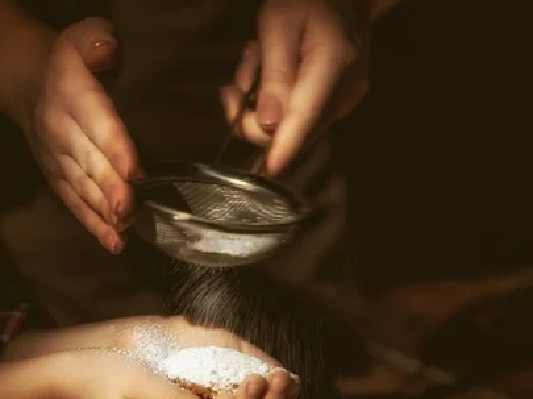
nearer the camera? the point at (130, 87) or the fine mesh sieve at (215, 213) The fine mesh sieve at (215, 213) sits closer.
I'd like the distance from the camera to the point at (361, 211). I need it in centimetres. I'd estimate 164.9 centimetres.
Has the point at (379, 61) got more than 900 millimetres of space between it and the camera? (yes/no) Yes
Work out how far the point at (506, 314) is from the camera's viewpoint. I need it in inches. Looks like 60.5 inches.
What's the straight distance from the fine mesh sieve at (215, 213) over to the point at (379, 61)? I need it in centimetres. Estimated: 43.4 centimetres.
